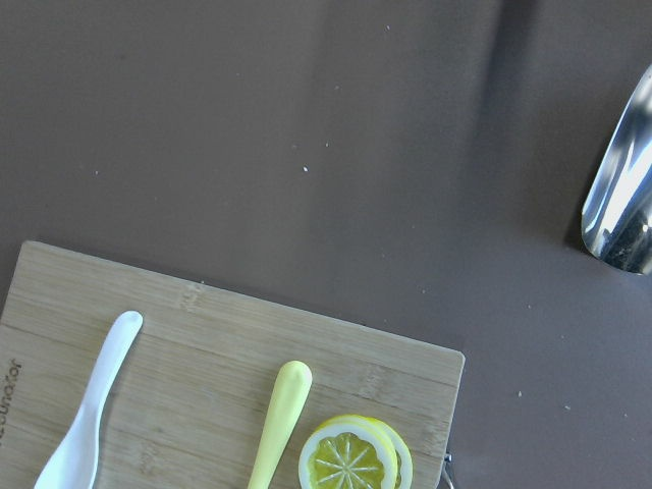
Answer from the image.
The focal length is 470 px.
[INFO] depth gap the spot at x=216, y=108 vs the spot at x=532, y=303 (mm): 52
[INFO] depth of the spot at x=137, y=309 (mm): 332
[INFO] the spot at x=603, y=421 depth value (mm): 291
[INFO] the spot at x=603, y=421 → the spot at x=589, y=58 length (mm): 236
